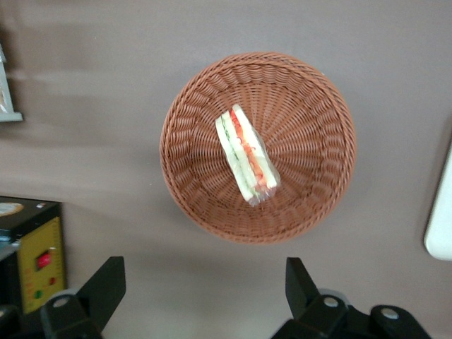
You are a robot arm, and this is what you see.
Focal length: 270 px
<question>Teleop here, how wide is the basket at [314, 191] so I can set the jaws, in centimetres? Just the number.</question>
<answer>29</answer>
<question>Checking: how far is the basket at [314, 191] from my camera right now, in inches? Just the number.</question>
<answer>18</answer>
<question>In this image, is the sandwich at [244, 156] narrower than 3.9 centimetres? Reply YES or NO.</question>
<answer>NO.</answer>
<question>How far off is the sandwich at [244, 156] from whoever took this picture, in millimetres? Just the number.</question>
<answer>369</answer>
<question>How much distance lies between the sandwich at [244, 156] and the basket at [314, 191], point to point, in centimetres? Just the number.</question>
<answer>15</answer>
